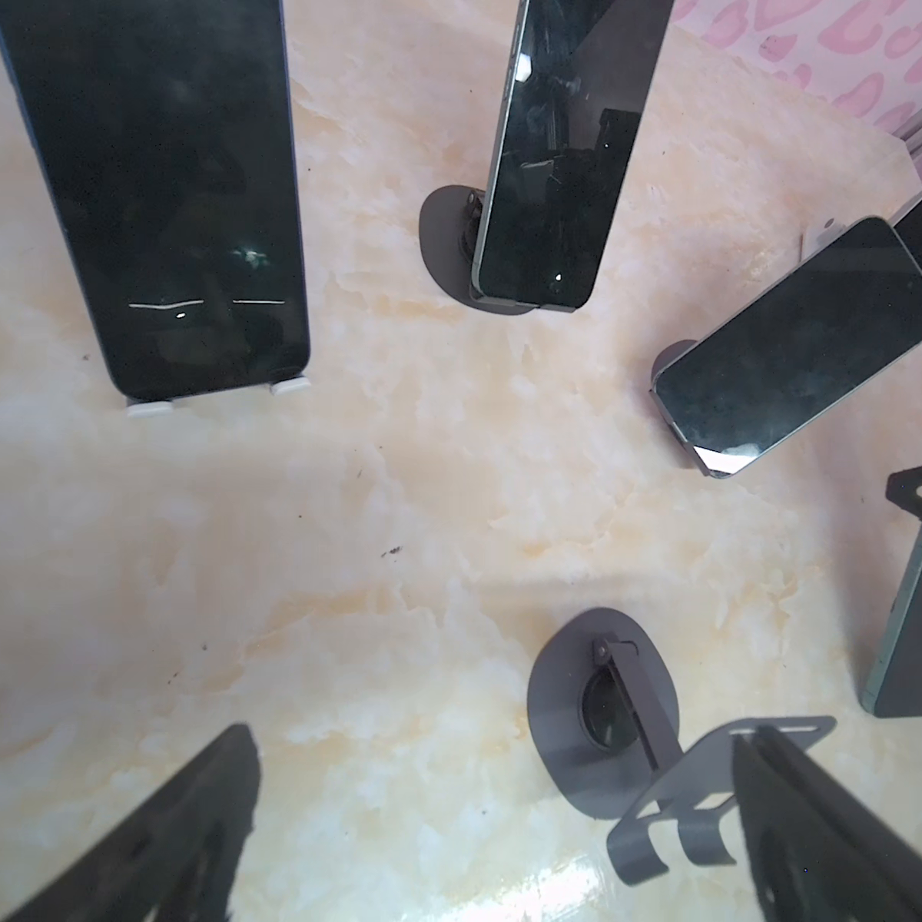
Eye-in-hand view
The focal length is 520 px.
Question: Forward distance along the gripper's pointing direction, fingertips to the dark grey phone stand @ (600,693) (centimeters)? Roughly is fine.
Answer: 11cm

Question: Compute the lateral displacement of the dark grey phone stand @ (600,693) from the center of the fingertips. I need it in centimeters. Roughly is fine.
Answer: 5cm to the right

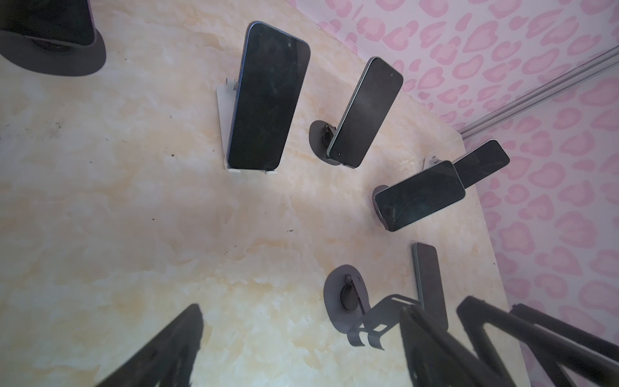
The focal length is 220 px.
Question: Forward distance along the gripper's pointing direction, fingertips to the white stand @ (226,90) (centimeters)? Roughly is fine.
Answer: 28cm

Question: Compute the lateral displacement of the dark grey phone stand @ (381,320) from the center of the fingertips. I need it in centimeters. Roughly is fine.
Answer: 10cm to the right

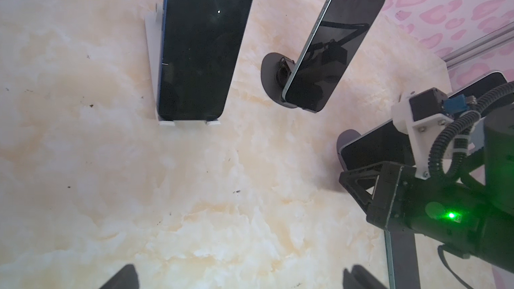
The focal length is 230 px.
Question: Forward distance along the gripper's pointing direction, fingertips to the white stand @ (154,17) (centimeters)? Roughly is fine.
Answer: 23cm

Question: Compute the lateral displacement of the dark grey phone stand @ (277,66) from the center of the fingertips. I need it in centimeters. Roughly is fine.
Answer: 6cm to the right

